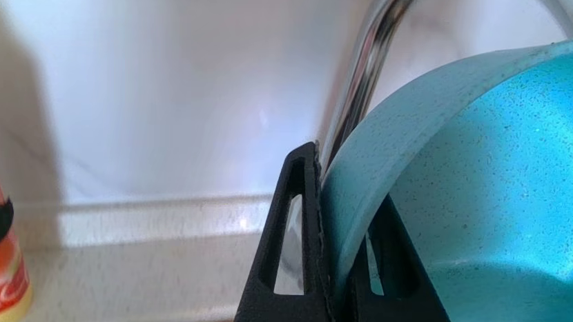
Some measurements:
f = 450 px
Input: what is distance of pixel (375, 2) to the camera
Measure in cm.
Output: 37.4 cm.
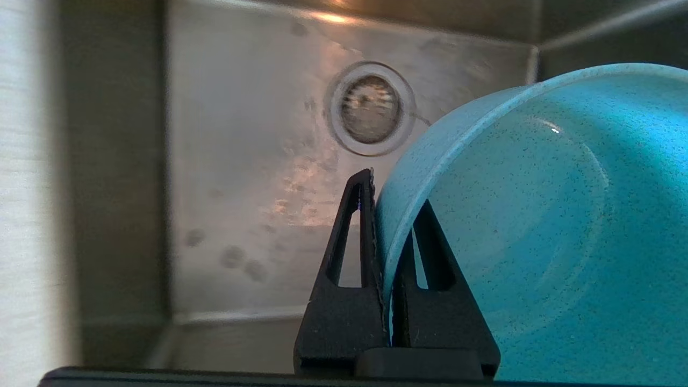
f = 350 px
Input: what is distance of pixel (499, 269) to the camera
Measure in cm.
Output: 15.9 cm.
